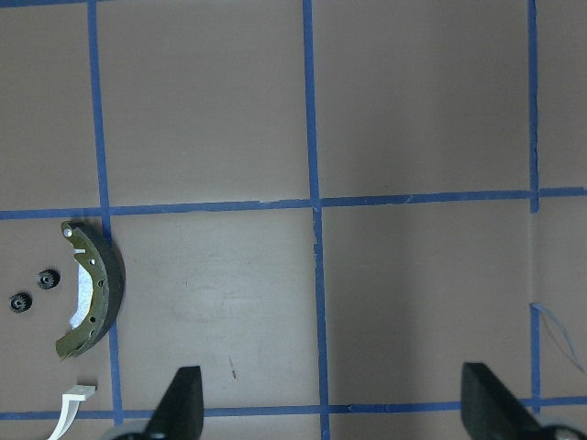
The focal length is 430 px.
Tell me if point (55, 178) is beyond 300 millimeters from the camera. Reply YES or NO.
YES
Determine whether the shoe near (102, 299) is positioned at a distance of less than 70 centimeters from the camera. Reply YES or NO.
YES
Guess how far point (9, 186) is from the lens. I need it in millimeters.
485 millimeters
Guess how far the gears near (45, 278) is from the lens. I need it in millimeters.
489 millimeters
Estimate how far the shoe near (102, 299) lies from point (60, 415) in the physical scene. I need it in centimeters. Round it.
15 centimeters
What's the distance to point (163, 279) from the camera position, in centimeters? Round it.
49 centimeters
